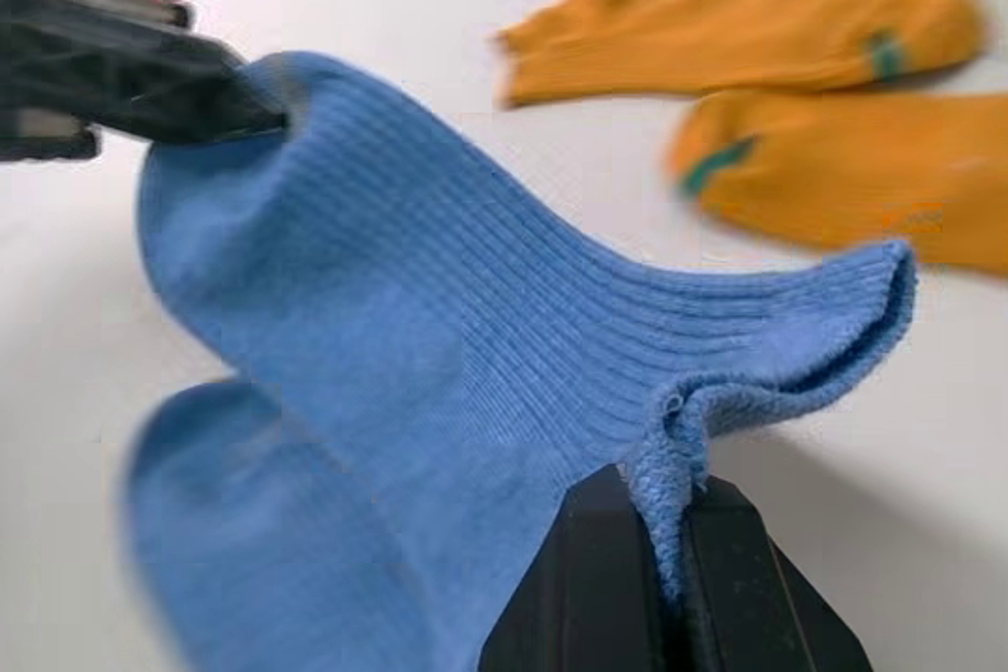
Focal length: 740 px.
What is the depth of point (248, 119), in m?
0.187
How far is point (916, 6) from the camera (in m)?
0.271
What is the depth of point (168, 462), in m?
0.235
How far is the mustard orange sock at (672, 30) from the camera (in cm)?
32.3
